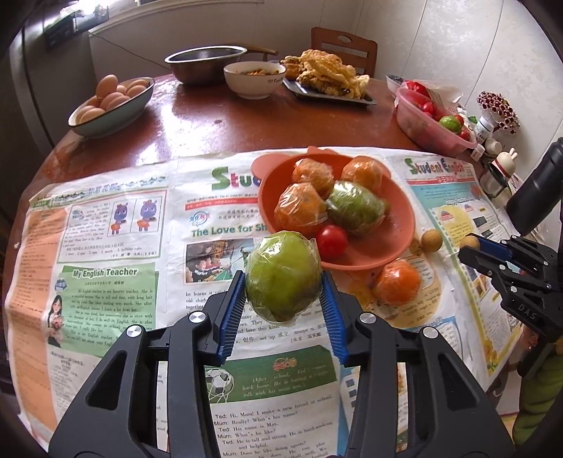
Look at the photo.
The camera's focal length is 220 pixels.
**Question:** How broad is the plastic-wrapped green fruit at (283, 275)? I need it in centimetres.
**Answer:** approx. 3.9 centimeters

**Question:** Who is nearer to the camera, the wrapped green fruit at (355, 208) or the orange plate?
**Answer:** the wrapped green fruit

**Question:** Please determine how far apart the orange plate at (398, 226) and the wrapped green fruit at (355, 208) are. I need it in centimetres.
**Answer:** approx. 6.8 centimeters

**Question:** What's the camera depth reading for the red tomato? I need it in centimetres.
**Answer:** approx. 16.6 centimeters

